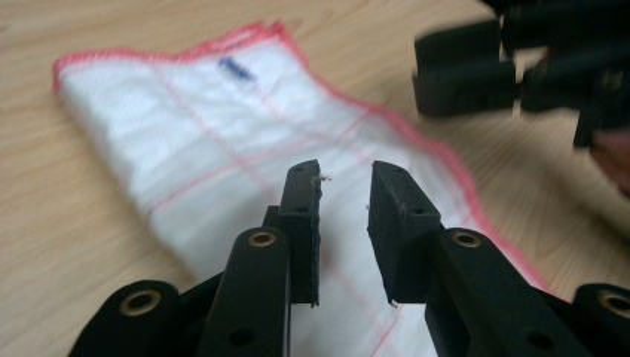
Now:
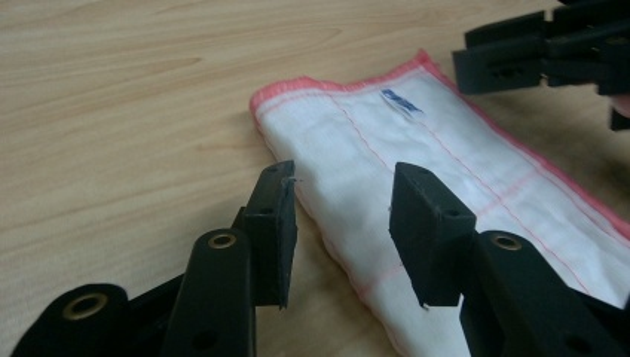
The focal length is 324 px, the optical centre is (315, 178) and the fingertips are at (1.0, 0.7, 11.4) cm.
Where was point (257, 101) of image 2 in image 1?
[63, 68]
